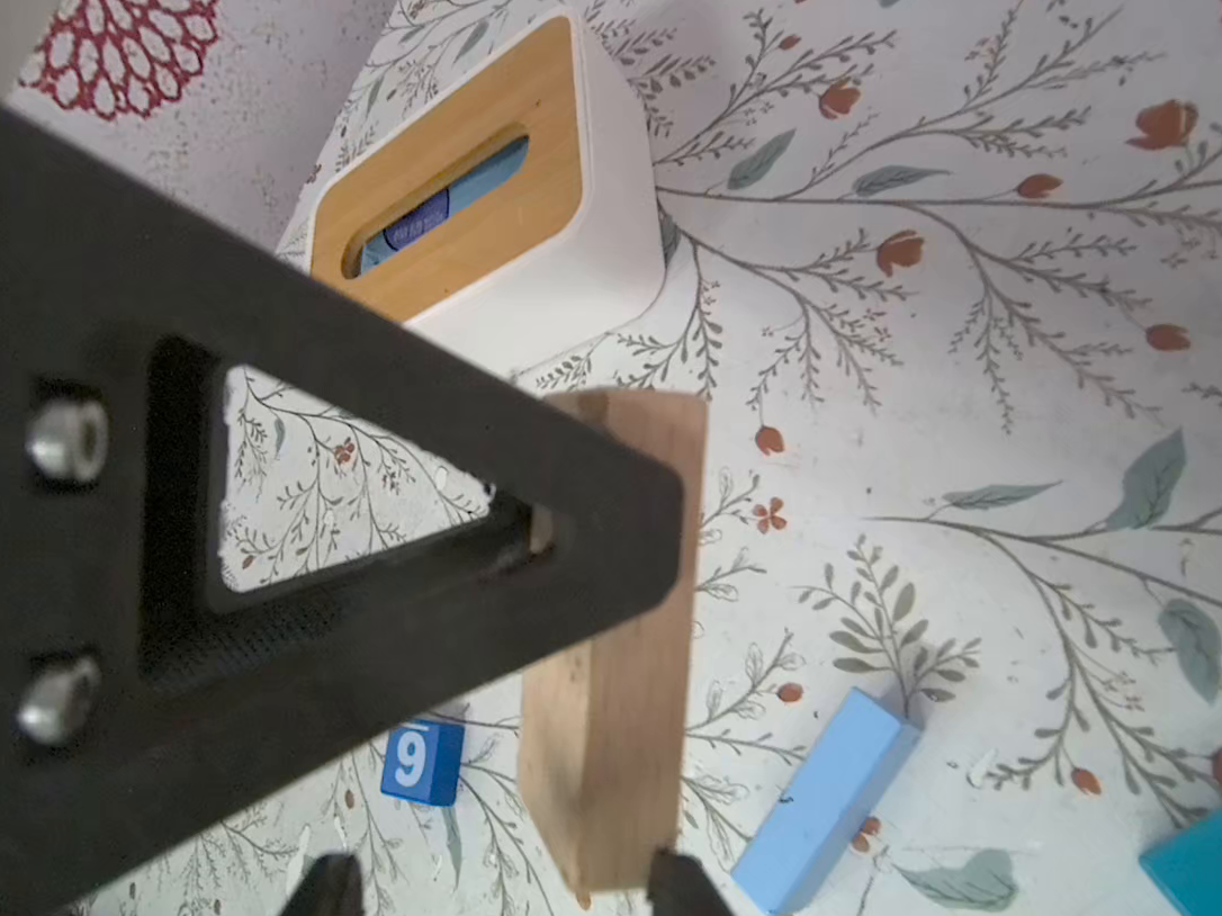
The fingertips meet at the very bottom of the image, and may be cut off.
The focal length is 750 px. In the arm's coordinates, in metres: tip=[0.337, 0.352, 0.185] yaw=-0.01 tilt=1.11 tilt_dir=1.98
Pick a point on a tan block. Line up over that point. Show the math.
Tan block: pixel (601, 759)
Where the gripper would land: (500, 897)
Gap right in the image ≈ 0.017 m
Gap up in the image ≈ 0.014 m
Image right, in the arm's axes = (cos(yaw), sin(yaw)) = (cos(-0.01), sin(-0.01)) = (1.000, -0.010)
Image up, in the arm's axes = (-sin(yaw), cos(yaw)) = (0.010, 1.000)
Move = gap right × image right + gap up × image up = 0.017 × (1.000, -0.010) + 0.014 × (0.010, 1.000) = (0.017, 0.014) m
New position = tip + move = (0.337, 0.352) + (0.017, 0.014) = (0.354, 0.366) m
Distance to move = √(0.017² + 0.014²) = 0.022 m
Lined up to begin with (within 0.02 m)? 0.022 ≥ 0.02, so no
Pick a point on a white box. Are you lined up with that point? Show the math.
White box: pixel (601, 196)
Where the gripper would land: (500, 897)
Gap right in the image ≈ -0.032 m (measured in the arm's xy plane; from this camera angle, the point appears right of the landing spot)
Gap up in the image ≈ 0.219 m
Image right, in the arm's axes = (cos(yaw), sin(yaw)) = (cos(-0.01), sin(-0.01)) = (1.000, -0.010)
Image up, in the arm's axes = (-sin(yaw), cos(yaw)) = (0.010, 1.000)
Move = gap right × image right + gap up × image up = -0.032 × (1.000, -0.010) + 0.219 × (0.010, 1.000) = (-0.030, 0.219) m
New position = tip + move = (0.337, 0.352) + (-0.030, 0.219) = (0.307, 0.571) m
Distance to move = √((-0.030)² + 0.219²) = 0.221 m
Lined up (within 0.02 m)? 0.221 ≥ 0.02, so no
